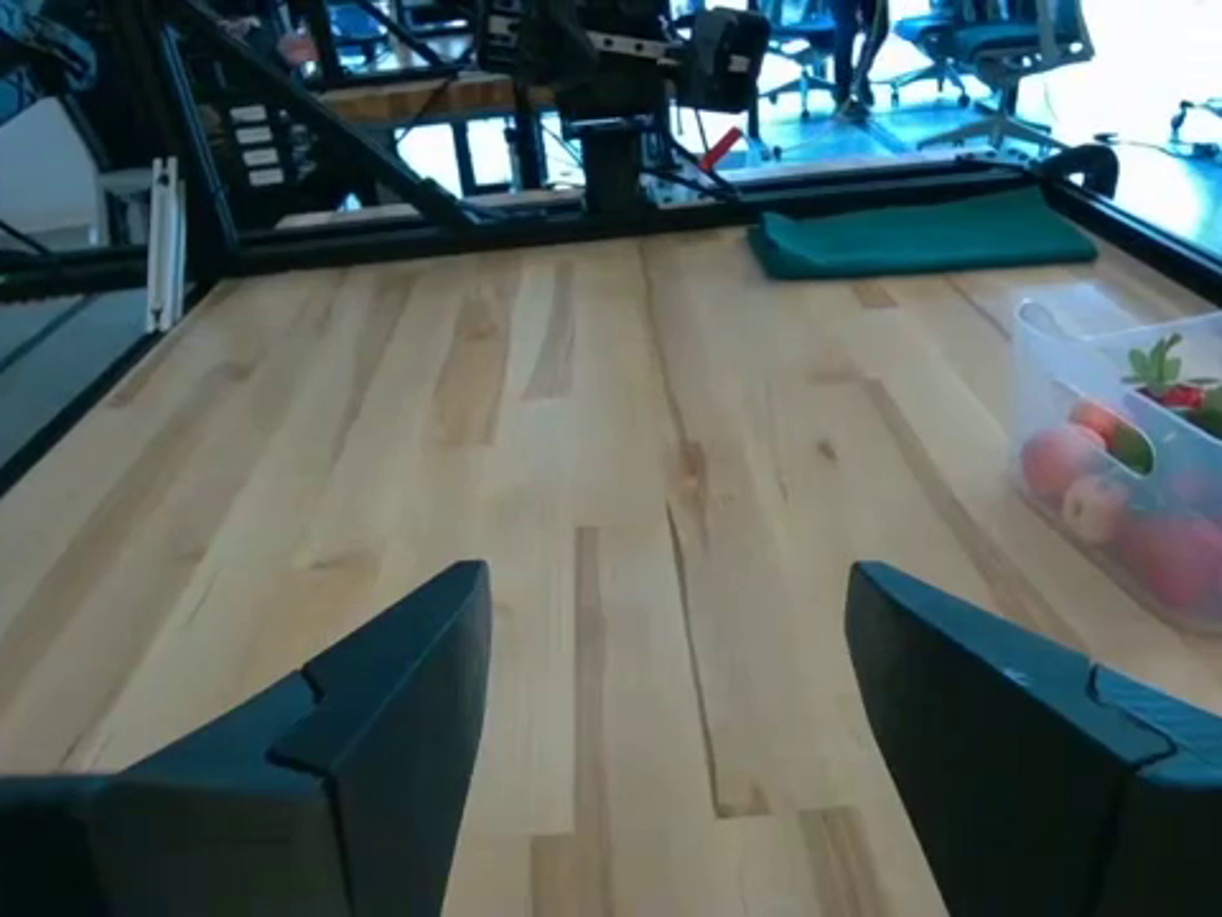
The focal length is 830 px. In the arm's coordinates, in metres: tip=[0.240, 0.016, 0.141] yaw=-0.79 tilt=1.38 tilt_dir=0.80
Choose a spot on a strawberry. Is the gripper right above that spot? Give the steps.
Strawberry: pixel (1167, 546)
Where the gripper would land: below the picture
Error right in the picture ≈ 0.182 m
Error up in the picture ≈ 0.164 m
Picture right, in the arm's axes = (cos(yaw), sin(yaw)) = (cos(-0.79), sin(-0.79)) = (0.704, -0.710)
Picture up, in the arm's axes = (-sin(yaw), cos(yaw)) = (0.710, 0.704)
Move = error right × picture right + error up × picture up = 0.182 × (0.704, -0.710) + 0.164 × (0.710, 0.704) = (0.245, -0.014) m
Target = tip + move = (0.240, 0.016) + (0.245, -0.014) = (0.485, 0.002) m
Length of the move = √(0.245² + (-0.014)²) = 0.245 m
Lined up (within 0.02 m)? 0.245 ≥ 0.02, so no
